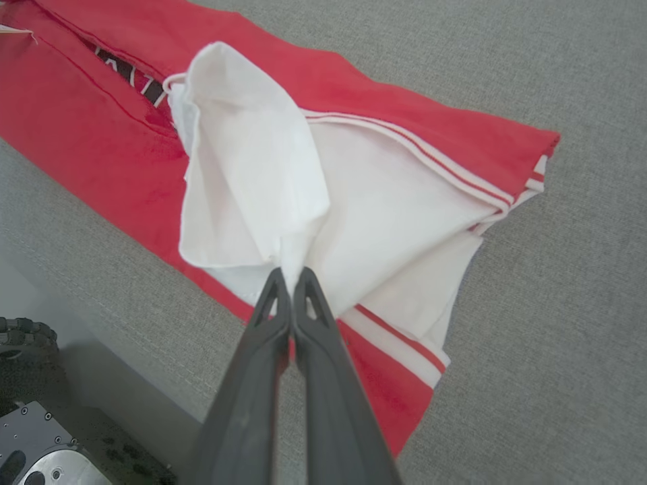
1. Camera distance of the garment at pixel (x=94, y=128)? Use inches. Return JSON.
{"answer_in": 7.5}
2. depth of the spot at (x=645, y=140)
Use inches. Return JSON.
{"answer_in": 6.9}
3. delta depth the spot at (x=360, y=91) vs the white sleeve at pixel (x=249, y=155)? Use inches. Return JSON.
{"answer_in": 1.0}
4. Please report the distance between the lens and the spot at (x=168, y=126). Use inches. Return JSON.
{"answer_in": 7.2}
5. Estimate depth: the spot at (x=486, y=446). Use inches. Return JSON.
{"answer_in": 5.7}
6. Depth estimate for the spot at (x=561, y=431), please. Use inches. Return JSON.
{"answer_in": 5.6}
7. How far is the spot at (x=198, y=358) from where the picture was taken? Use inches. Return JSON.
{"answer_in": 6.7}
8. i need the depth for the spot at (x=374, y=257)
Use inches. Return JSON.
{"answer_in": 5.1}
